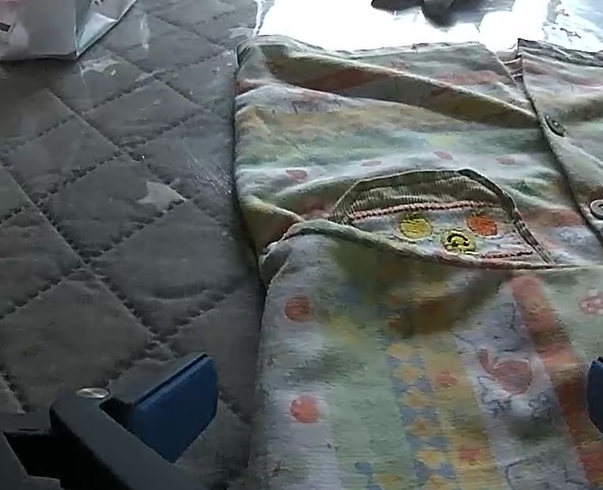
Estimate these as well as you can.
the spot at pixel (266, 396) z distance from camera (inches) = 6.3
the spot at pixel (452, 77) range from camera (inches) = 13.1
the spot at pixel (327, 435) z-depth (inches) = 6.0
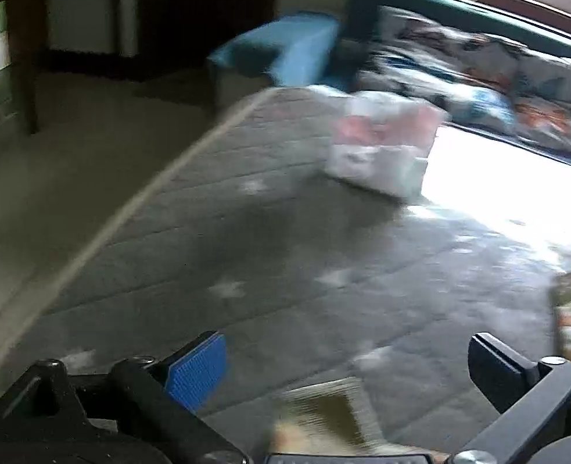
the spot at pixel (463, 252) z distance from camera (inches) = 13.2
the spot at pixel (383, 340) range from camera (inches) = 10.4
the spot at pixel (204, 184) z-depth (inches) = 15.3
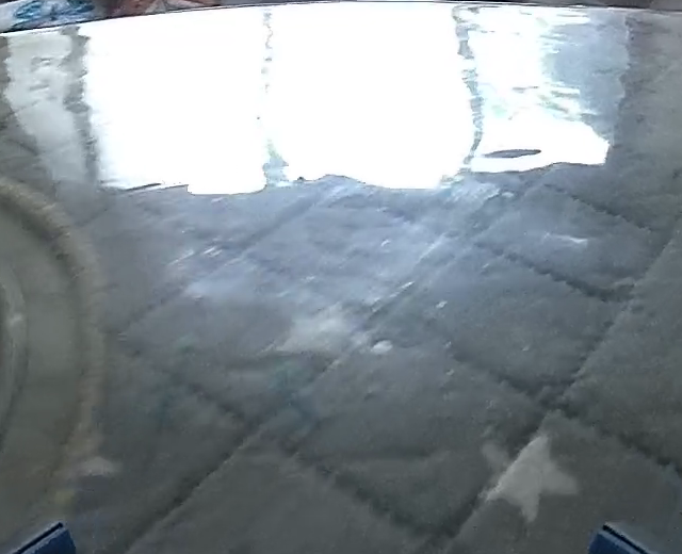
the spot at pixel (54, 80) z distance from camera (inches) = 14.7
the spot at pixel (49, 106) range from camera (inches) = 13.7
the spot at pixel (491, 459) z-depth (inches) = 6.9
